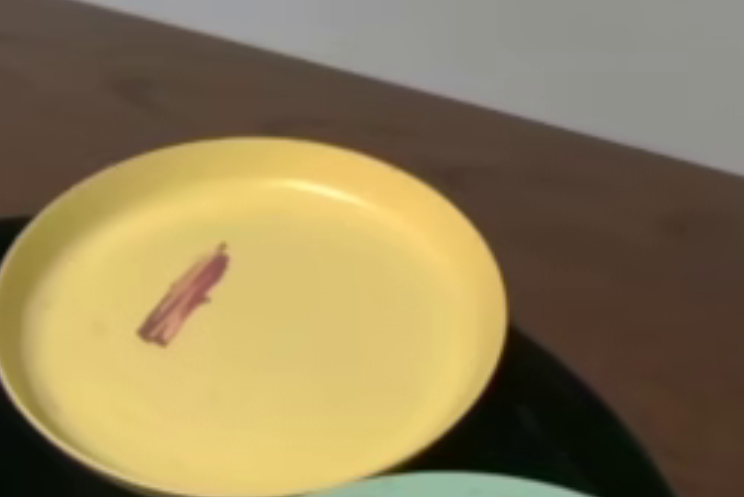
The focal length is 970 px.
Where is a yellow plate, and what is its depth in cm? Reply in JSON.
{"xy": [248, 316], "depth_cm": 35.7}
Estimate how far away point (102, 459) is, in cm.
29.7
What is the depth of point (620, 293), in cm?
43.9
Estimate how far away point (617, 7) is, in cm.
56.4
